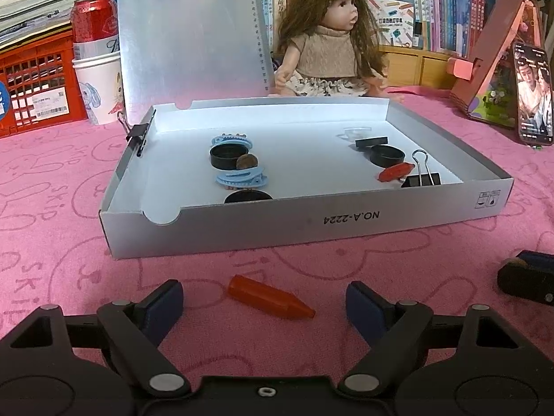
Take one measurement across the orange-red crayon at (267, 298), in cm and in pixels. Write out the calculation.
Real span ≈ 4.5 cm
Edge pixels: (229, 285), (313, 315)
Span in pixels = sqrt((313 - 229)^2 + (315 - 285)^2) = 89 px
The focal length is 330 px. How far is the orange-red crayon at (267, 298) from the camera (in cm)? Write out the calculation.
Distance = focal length * real span / span in pixels = 330 * 4.5 / 89 = 16.7 cm
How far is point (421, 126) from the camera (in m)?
0.34
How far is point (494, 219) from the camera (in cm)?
23.1
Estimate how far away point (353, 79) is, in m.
0.50
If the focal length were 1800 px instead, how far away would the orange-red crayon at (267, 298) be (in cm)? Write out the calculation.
Distance = focal length * real span / span in pixels = 1800 * 4.5 / 89 = 91.0 cm
